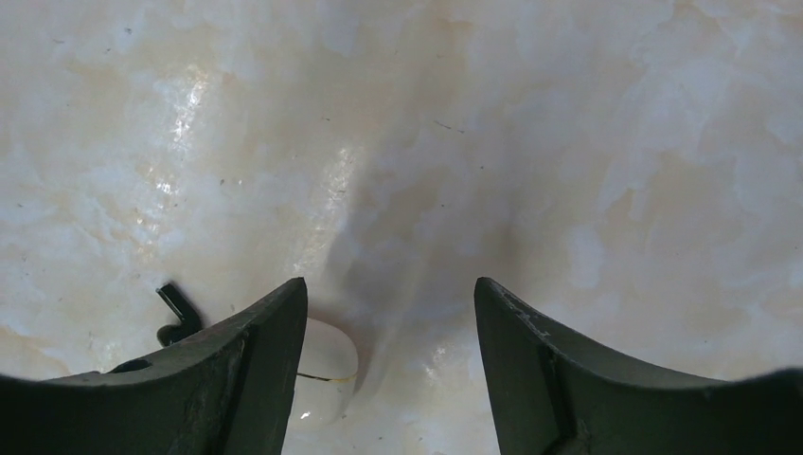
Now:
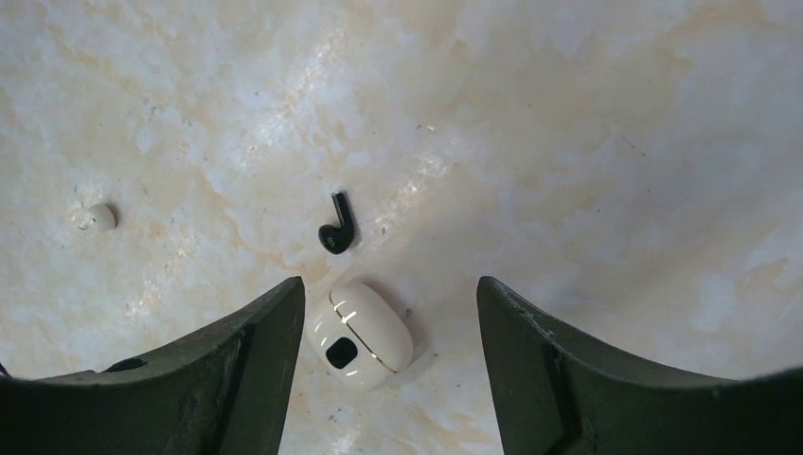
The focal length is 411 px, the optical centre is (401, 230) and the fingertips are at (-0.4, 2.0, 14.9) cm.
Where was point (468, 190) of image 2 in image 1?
[302, 230]
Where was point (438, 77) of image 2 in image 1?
[220, 120]
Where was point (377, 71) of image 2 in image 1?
[149, 135]
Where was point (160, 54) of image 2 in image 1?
out of view
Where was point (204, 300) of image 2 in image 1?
out of view
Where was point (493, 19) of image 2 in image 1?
[252, 39]
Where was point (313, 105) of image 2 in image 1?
[94, 197]
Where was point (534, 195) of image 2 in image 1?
[372, 212]
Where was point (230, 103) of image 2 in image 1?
out of view
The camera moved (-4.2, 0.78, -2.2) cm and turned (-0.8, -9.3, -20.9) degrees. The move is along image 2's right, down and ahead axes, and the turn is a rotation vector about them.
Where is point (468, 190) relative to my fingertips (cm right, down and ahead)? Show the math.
Same point in image 1: (302, 230)
Lens distortion: small
With the camera's turn undone = (302, 230) rotated by (0.8, 9.3, 20.9) degrees = (376, 202)
Shift in x = 376 − 468 = -92 px
Pixels from centre = 376 − 401 = -25 px
Depth = (focal length × move right − pixels from centre × move ahead) / shift = (411 × (-4.2) − (-25) × (-2.2)) / (-92) = (-1726.2 − 55) / (-92) = -1781.2 / (-92) = 19.4 cm
Right of the camera = (x − centre x) × depth / focal length = (468 − 401) × 19.4 / 411 = 3.2 cm
Down from the camera = (y − centre y) × depth / focal length = (190 − 230) × 19.4 / 411 = -1.9 cm
Offset = (right, down, depth) − fingertips = (3.2, -1.9, 19.4) − (-0.4, 2.0, 14.9) = (3.6, -3.9, 4.5) cm
Is that point where the fingertips would close? no
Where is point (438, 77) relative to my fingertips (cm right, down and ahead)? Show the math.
Same point in image 1: (220, 120)
Lens distortion: small
With the camera's turn undone = (220, 120) rotated by (0.8, 9.3, 20.9) degrees = (342, 76)
Shift in x = 342 − 438 = -96 px
Pixels from centre = 342 − 401 = -59 px
Depth = (focal length × move right − pixels from centre × move ahead) / shift = (411 × (-4.2) − (-59) × (-2.2)) / (-96) = (-1726.2 − 129.8) / (-96) = -1856 / (-96) = 19.3 cm
Right of the camera = (x − centre x) × depth / focal length = (438 − 401) × 19.3 / 411 = 1.7 cm
Down from the camera = (y − centre y) × depth / focal length = (77 − 230) × 19.3 / 411 = -7.2 cm
Offset = (right, down, depth) − fingertips = (1.7, -7.2, 19.3) − (-0.4, 2.0, 14.9) = (2.1, -9.2, 4.4) cm
Is that point where the fingertips would close? no
